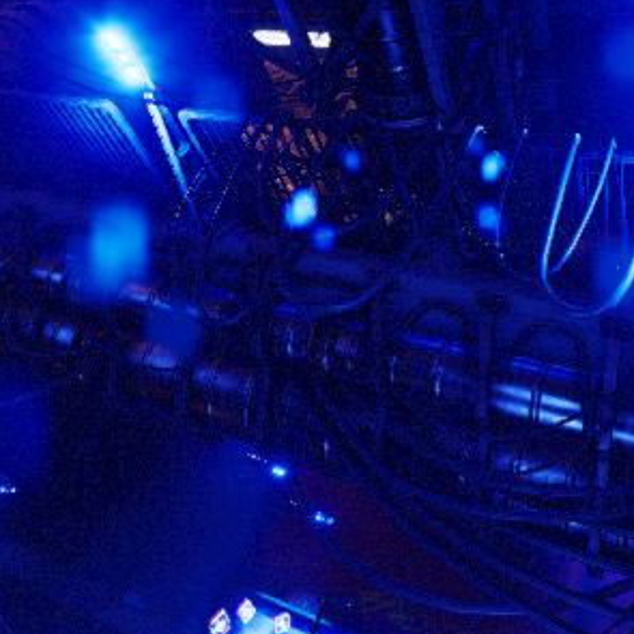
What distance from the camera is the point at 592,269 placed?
24.8 ft

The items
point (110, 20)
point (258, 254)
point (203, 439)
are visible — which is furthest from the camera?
point (110, 20)

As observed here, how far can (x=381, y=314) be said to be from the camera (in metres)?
9.17

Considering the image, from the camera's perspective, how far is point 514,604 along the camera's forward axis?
8.32 metres

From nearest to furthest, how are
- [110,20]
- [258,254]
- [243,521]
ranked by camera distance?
1. [258,254]
2. [110,20]
3. [243,521]

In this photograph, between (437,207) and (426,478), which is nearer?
(437,207)

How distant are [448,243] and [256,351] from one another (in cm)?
335

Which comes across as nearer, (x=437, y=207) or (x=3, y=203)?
(x=437, y=207)

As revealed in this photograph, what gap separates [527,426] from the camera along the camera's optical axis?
8.87m

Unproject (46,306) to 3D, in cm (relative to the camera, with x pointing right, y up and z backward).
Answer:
(-497, 34, -1391)

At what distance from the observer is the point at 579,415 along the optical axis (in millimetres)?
7705

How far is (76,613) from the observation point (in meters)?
23.9

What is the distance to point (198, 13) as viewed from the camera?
26416mm

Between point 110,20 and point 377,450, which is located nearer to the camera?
point 377,450

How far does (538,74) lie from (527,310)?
6106 mm

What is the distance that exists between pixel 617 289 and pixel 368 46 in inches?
198

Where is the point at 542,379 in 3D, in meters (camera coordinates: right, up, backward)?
(2.85, -0.76, -8.62)

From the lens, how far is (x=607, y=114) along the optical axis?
13.4 metres

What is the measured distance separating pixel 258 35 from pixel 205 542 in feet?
119

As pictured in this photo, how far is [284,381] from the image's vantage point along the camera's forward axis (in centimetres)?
1117

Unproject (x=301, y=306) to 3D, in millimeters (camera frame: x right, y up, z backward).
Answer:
(-98, 123, -5939)

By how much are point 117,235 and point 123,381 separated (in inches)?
99.0

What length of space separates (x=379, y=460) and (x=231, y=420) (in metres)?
2.96
